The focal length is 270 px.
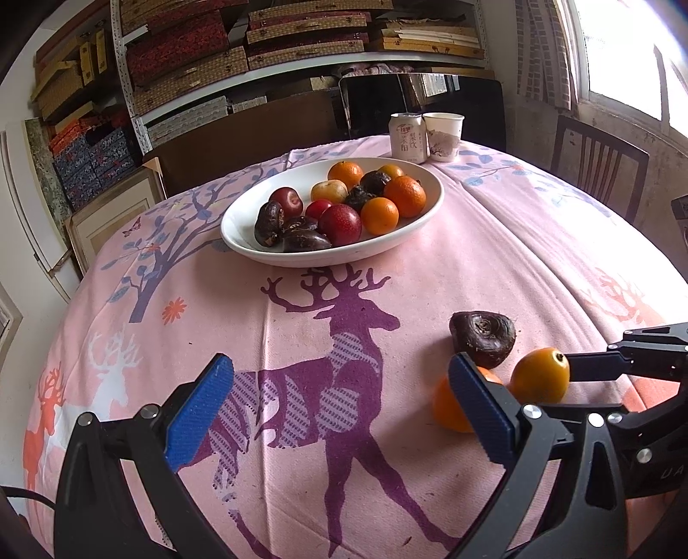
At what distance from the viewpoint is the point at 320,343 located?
7.00 inches

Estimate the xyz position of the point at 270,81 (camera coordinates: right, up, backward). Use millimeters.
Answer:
(-342, 982, -977)

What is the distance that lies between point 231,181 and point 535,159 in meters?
1.553

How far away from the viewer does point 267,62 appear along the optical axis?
800 mm

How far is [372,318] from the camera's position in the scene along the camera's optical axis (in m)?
0.187

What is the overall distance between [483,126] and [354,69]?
0.740m

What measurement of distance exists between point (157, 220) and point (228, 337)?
0.405 meters

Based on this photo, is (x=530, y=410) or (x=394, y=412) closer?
(x=530, y=410)

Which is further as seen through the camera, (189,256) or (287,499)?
(189,256)

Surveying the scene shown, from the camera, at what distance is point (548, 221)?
233mm

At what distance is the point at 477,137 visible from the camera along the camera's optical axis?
3.701 ft

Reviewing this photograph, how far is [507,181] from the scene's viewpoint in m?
0.313

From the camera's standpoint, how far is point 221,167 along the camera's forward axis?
3.281ft

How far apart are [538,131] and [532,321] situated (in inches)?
59.99

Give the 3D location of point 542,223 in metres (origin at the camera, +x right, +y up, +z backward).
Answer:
(0.231, 0.068, -0.233)

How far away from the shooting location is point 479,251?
0.223 meters

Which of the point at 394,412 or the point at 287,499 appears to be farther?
the point at 394,412

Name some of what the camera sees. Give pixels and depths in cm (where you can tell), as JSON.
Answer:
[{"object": "orange", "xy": [449, 405], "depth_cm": 10.5}, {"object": "white oval bowl", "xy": [241, 241]}, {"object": "drink can", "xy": [406, 136], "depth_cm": 38.0}, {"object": "wooden chair", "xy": [598, 164]}, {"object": "dark brown fruit", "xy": [483, 338], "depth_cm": 13.6}, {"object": "paper cup", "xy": [444, 136], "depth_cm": 37.0}]
